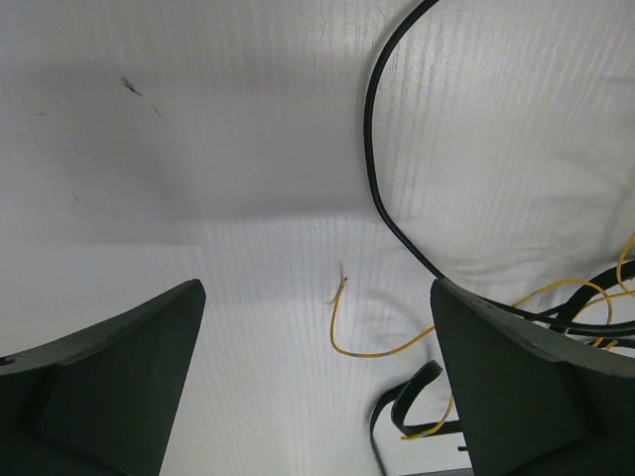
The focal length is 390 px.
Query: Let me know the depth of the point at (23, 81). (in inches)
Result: 5.3 inches.
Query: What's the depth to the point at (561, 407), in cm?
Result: 6.8 centimeters.
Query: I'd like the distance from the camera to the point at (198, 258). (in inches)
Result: 6.9 inches.
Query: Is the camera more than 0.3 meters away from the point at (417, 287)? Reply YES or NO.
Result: NO.
